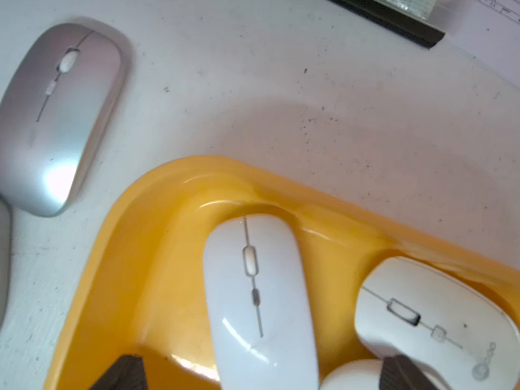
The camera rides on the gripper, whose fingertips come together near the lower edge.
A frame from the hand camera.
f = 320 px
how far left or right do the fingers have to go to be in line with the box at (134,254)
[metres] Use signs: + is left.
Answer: +0.076
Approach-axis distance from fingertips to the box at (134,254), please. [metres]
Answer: 0.080
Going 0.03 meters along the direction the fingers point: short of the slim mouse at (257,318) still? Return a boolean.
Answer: true
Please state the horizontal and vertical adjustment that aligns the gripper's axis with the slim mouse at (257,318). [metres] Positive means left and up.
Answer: [+0.008, -0.049]
